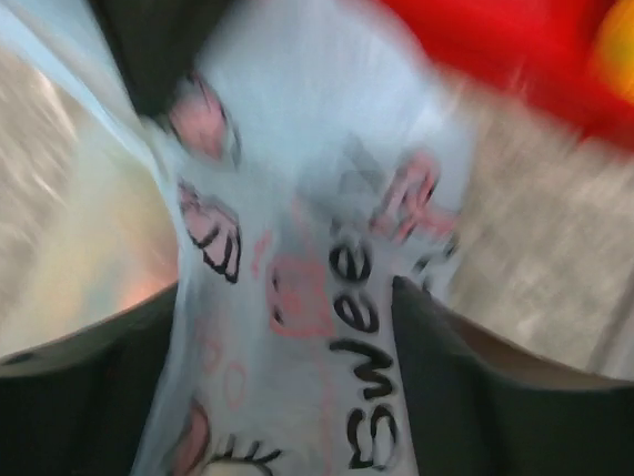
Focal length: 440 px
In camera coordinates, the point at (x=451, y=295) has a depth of 11.4 inches.
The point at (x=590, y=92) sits 9.7 inches from the camera.
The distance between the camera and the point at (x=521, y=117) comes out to 12.0 inches.
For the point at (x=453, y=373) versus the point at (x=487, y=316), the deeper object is the point at (x=487, y=316).
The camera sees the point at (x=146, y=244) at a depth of 11.3 inches.
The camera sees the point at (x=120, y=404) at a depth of 3.3 inches.
